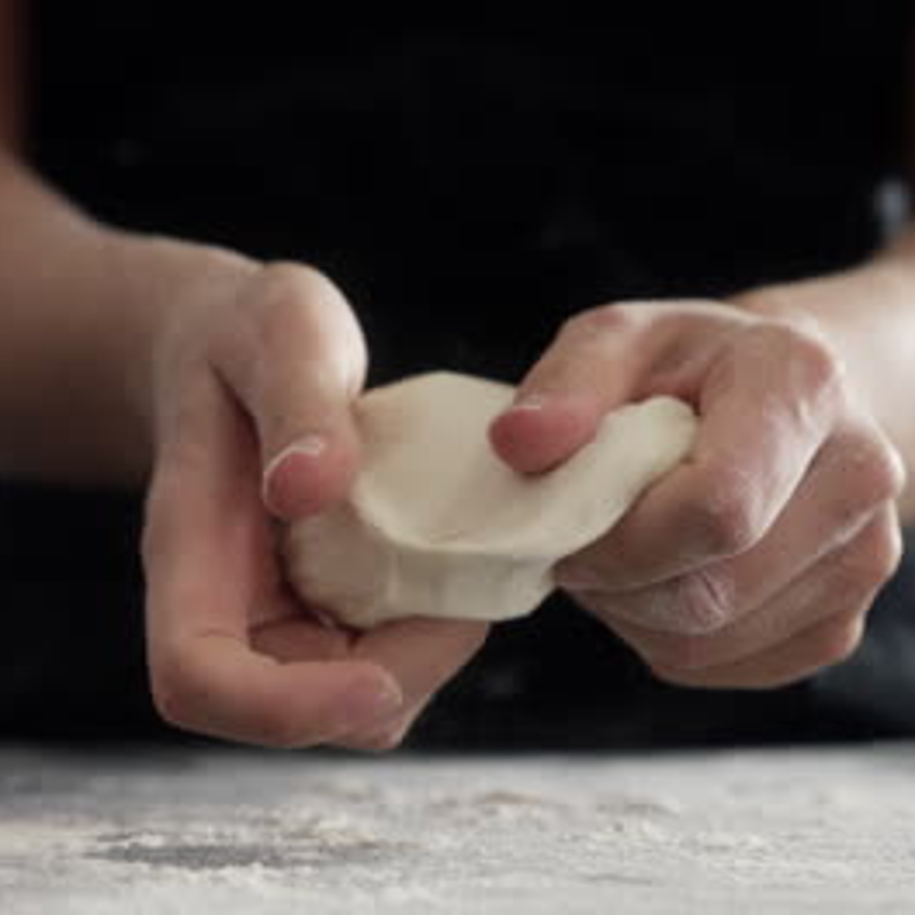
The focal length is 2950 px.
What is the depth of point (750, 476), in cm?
61.4
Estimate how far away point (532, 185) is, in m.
0.934
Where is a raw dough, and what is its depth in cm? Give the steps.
Pixel: (469, 504)
Opposite edges: (289, 566), (694, 431)
Size in the image = sqrt((694 - 289)**2 + (566 - 431)**2) = 427 px
Real size ~ 9.5 cm
Distance from the camera = focal length * real size / size in the image = 2950 * 9.5 / 427 = 65.6 cm
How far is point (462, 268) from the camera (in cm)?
91.8
